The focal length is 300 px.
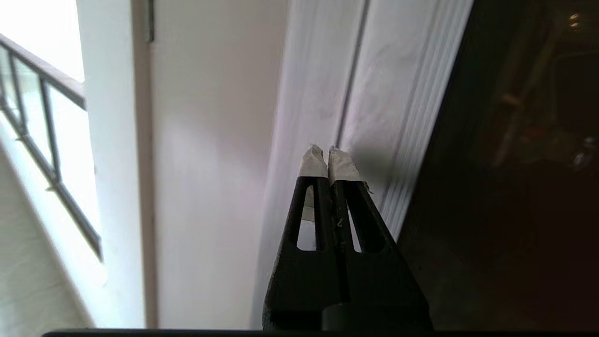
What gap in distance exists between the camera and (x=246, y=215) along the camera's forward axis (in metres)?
0.493
